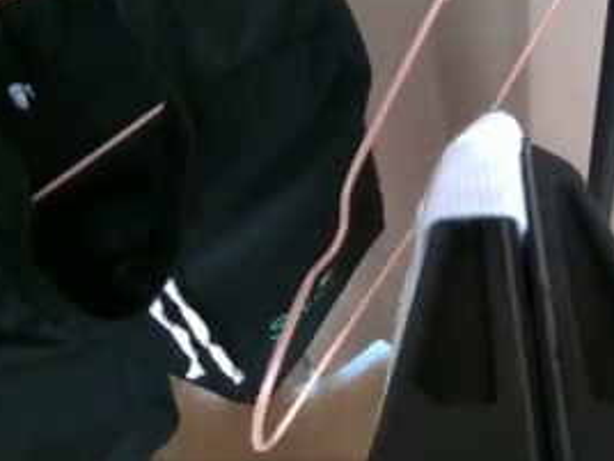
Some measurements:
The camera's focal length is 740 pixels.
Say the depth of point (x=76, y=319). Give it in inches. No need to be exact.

I'd say 22 in.

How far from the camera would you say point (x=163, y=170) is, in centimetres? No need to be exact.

That's 59 cm.

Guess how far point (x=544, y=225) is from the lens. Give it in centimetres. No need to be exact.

Its depth is about 11 cm.

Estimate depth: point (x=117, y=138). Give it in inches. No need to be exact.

Roughly 22 in from the viewpoint.

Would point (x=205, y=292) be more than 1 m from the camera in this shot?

nope

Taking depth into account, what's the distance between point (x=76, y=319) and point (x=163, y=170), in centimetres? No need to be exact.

They're about 12 cm apart.

